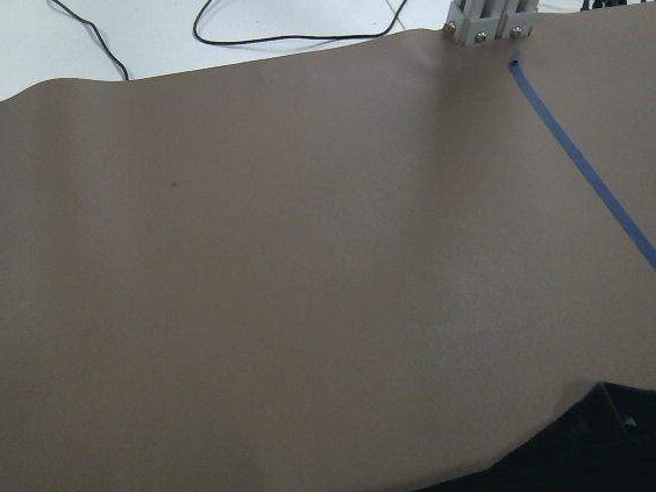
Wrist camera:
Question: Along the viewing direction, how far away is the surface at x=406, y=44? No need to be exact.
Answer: 45 centimeters

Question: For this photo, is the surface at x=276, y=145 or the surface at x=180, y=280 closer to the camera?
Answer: The surface at x=180, y=280

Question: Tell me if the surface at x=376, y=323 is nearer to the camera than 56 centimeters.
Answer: Yes

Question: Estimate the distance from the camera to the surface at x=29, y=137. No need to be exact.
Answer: 38 centimeters

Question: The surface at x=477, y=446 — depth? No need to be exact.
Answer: 27 centimeters

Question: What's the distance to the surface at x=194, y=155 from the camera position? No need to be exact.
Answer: 38 centimeters

